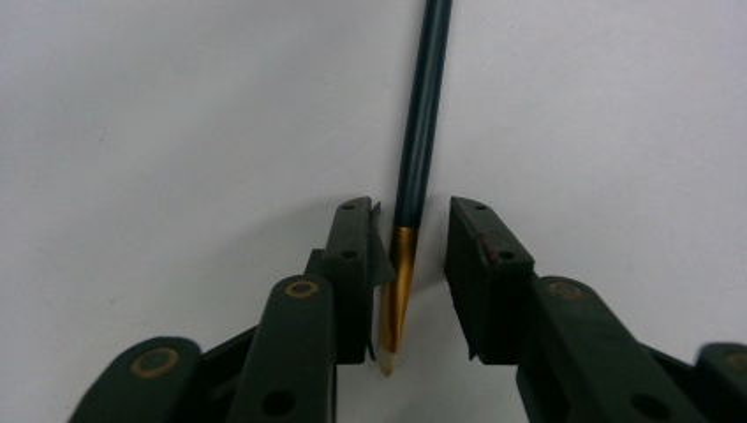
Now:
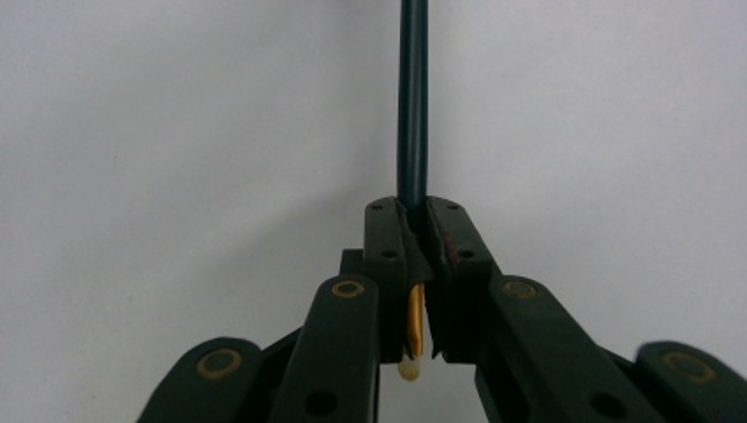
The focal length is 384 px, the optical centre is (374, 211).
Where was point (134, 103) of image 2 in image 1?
[125, 75]
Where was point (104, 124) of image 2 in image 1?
[89, 98]
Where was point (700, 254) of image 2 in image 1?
out of view
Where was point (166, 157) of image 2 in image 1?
[159, 141]
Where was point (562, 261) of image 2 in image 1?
[600, 283]
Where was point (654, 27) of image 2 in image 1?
[730, 21]
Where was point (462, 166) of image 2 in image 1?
[496, 170]
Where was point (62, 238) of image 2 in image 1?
[37, 227]
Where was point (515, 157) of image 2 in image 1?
[556, 163]
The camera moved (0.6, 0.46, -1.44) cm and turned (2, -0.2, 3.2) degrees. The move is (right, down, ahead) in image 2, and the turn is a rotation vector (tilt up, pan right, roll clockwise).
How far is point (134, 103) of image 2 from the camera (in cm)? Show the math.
In image 1: (125, 75)
Lens distortion: small
Corrected for the turn = (125, 75) rotated by (-2, 0.2, -3.2) degrees = (123, 104)
Shift in x = 123 − 134 = -11 px
Pixels from centre = 123 − 374 = -251 px
Depth = (focal length × move right − pixels from centre × move ahead) / shift = (384 × 0.6 − (-251) × (-1.44)) / (-11) = (230.4 − 361.44) / (-11) = -131.04 / (-11) = 11.9 cm
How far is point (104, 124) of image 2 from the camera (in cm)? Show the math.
In image 1: (89, 98)
Lens distortion: small
Corrected for the turn = (89, 98) rotated by (-2, 0.2, -3.2) degrees = (88, 128)
Shift in x = 88 − 104 = -16 px
Pixels from centre = 88 − 374 = -286 px
Depth = (focal length × move right − pixels from centre × move ahead) / shift = (384 × 0.6 − (-286) × (-1.44)) / (-16) = (230.4 − 411.84) / (-16) = -181.44 / (-16) = 11.3 cm
